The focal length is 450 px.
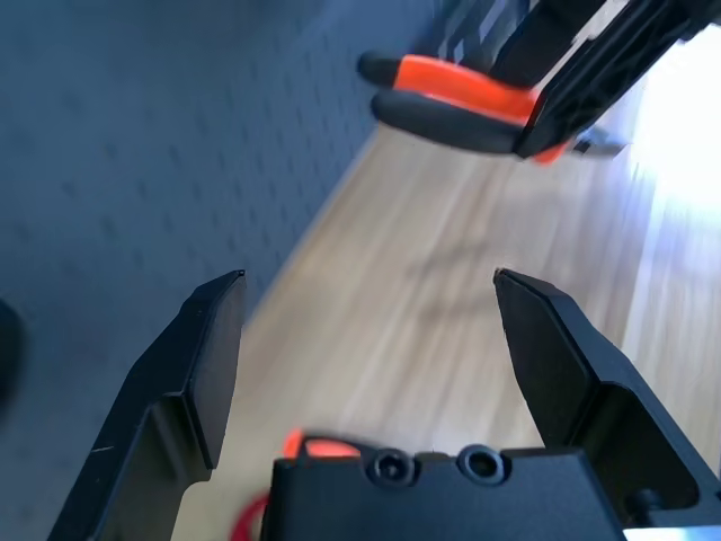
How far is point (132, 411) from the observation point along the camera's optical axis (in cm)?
7.6

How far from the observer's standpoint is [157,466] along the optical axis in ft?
0.253

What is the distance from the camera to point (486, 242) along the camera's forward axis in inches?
13.24

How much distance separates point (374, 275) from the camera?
0.341m

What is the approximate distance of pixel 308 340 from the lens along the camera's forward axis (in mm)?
319

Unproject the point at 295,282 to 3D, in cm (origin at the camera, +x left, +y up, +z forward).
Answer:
(5.0, -0.7, 35.0)

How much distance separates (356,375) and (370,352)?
19mm

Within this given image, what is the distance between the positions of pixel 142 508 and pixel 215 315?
0.040m

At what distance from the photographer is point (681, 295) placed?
28.0 centimetres

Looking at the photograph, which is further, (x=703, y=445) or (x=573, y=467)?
(x=703, y=445)

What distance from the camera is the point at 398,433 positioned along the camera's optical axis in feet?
0.879

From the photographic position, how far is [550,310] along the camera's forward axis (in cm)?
9.9

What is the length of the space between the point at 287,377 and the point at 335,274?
0.288 feet

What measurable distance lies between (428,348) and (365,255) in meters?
0.096

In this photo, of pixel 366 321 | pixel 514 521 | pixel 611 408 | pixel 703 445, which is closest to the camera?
pixel 514 521

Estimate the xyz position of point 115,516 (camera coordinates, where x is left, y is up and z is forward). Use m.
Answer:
(0.035, -0.035, 0.064)

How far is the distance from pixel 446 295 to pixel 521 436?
0.105m

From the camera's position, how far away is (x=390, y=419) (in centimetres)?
27.4

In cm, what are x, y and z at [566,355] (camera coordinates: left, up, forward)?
(-4.2, -1.7, 9.0)

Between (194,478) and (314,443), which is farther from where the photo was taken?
(314,443)

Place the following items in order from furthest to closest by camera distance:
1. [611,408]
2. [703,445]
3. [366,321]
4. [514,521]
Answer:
1. [366,321]
2. [703,445]
3. [611,408]
4. [514,521]

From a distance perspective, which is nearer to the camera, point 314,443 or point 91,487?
point 91,487

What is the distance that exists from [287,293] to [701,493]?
0.302 m
